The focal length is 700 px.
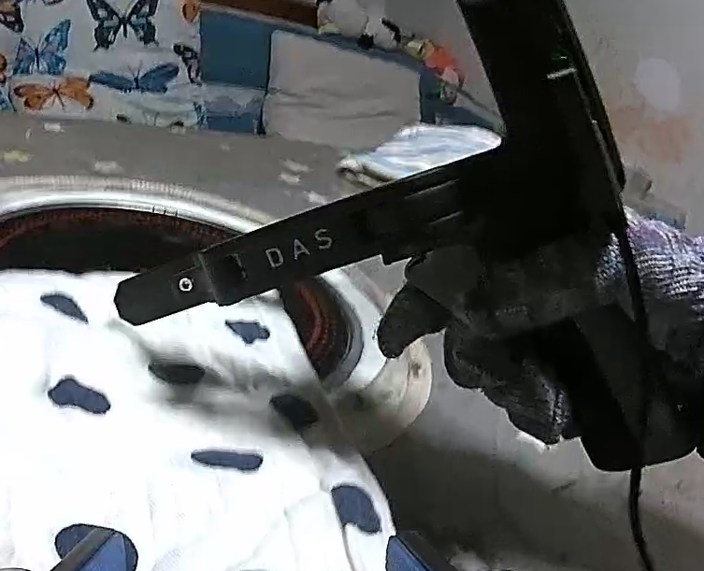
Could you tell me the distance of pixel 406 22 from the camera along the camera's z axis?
310.7 cm

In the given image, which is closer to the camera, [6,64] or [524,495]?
[524,495]

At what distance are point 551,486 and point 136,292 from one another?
216mm

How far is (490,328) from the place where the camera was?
9.12 inches

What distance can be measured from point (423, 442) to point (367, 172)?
401 mm

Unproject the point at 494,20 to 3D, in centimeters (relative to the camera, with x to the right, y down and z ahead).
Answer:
(4.3, -7.9, 19.2)

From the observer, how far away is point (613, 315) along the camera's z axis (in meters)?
0.224

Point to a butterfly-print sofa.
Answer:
(29, 57)

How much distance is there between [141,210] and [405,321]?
26.9 cm

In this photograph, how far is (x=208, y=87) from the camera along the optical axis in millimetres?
2118

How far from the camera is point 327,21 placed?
242.2 centimetres

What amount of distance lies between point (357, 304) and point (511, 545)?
0.183 meters

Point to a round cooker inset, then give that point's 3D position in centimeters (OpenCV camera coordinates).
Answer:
(104,230), at (-15.4, -3.7, 41.8)

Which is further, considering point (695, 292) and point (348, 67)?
point (348, 67)

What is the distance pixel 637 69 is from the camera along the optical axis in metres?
2.086

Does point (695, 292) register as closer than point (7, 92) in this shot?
Yes

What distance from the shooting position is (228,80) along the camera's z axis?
214.7 cm

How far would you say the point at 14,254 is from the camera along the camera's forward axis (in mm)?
354

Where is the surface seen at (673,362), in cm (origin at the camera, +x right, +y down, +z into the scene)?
(12.0, 2.5, 23.7)
